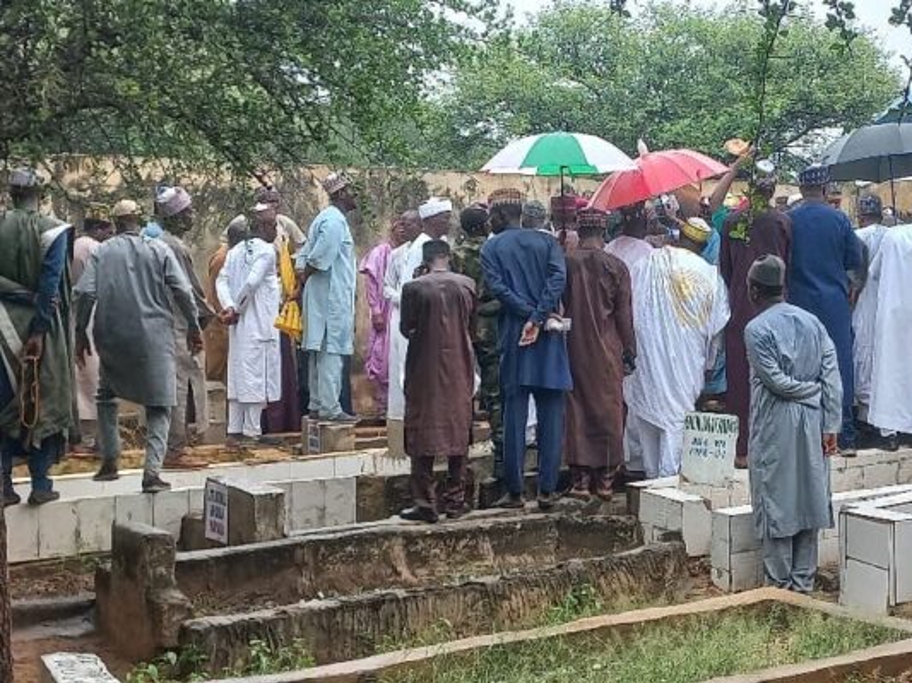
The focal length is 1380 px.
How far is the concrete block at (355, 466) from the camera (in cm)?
857.0
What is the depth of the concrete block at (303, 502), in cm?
787.9
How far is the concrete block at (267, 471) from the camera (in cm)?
827.3
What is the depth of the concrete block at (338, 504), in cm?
800.8
